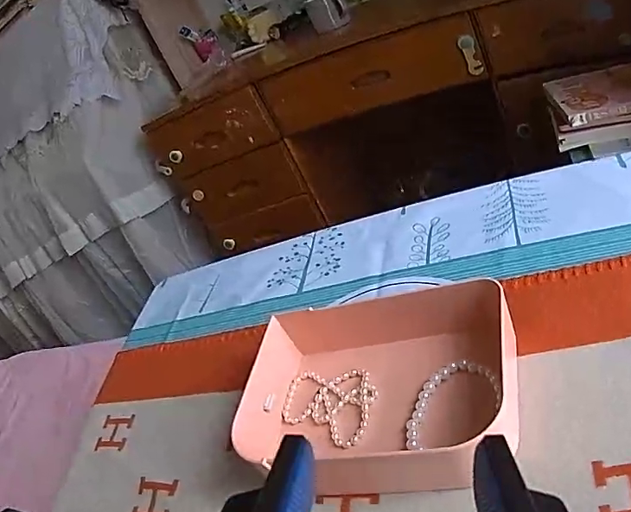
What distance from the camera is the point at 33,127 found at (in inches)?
54.12

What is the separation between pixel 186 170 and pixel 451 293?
43.85 inches

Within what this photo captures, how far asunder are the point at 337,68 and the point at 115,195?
26.56 inches

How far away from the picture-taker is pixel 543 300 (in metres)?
0.355

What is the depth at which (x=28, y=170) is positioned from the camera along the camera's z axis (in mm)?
1403

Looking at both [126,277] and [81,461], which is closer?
[81,461]

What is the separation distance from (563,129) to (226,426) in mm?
704

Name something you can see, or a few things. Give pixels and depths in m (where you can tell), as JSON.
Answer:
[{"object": "pearl bracelet", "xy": [448, 395]}, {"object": "pearl necklace", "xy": [335, 400]}, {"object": "pink tray", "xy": [253, 408], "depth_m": 0.352}]

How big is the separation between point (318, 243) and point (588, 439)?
0.361m

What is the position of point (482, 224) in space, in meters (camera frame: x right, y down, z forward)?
(0.150, -0.030, 0.461)

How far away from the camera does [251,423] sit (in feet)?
1.132

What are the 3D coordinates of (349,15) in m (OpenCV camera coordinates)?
(0.070, -0.625, 1.267)

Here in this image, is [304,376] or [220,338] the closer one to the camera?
[304,376]

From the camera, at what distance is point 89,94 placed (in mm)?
1310

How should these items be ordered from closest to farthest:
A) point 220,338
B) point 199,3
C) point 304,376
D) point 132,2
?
point 304,376 → point 220,338 → point 132,2 → point 199,3

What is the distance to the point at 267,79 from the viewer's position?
1148 millimetres

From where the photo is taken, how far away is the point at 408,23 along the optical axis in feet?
3.249

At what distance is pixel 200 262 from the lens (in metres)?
1.592
